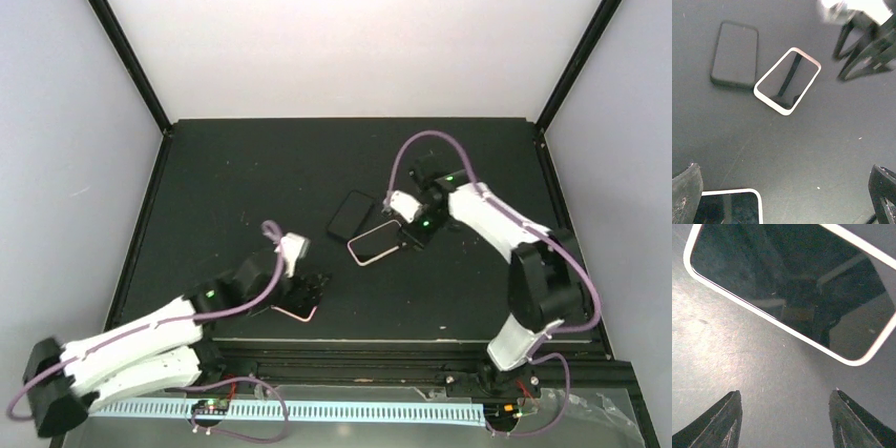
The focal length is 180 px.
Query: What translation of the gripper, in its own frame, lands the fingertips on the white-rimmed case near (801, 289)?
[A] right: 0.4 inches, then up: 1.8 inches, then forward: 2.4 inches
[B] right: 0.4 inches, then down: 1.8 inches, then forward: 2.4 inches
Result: A
